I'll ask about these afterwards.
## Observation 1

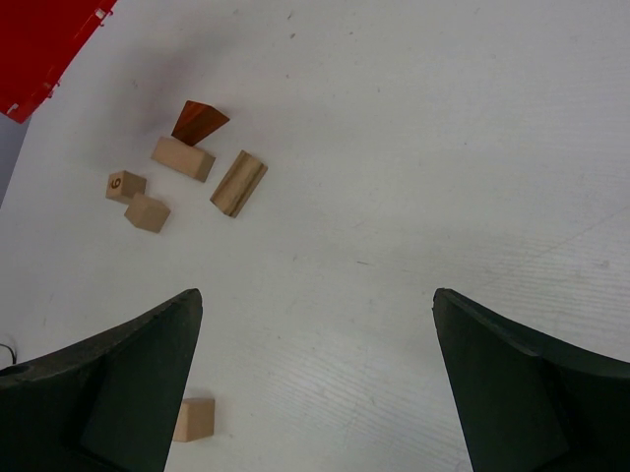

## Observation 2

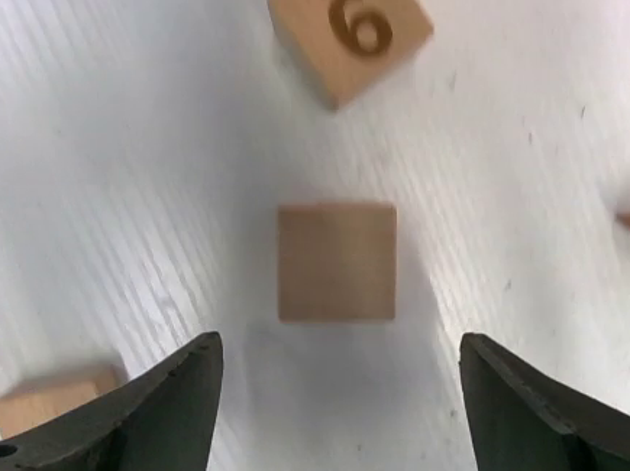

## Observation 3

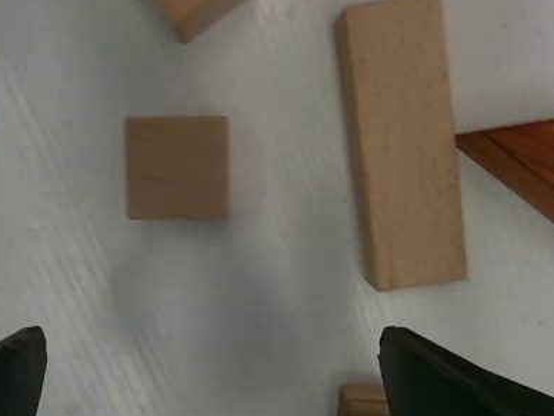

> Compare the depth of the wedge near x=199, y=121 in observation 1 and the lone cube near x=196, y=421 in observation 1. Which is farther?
the wedge
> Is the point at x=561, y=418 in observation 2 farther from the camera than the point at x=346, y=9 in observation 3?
nope
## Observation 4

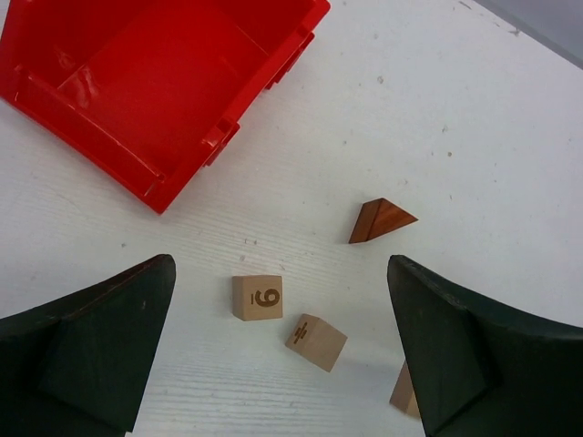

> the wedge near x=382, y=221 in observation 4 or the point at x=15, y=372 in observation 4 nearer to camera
the point at x=15, y=372 in observation 4
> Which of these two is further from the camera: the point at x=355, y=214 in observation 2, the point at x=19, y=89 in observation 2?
the point at x=19, y=89 in observation 2
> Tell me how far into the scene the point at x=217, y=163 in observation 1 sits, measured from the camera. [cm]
40.5 centimeters
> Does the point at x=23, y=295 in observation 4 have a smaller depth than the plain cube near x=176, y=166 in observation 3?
nope
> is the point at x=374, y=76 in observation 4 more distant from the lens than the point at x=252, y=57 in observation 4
yep
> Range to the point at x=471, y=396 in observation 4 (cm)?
8.1 centimeters
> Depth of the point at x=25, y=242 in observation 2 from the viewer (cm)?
17.1 centimeters
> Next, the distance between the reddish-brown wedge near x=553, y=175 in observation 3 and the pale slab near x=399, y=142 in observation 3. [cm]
4.5 centimeters
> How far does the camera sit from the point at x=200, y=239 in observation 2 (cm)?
17.1 centimeters
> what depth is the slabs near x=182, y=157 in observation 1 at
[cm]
41.4 centimeters
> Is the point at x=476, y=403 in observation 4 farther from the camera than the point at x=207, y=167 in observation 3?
nope
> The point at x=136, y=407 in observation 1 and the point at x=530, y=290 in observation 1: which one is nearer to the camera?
the point at x=136, y=407 in observation 1
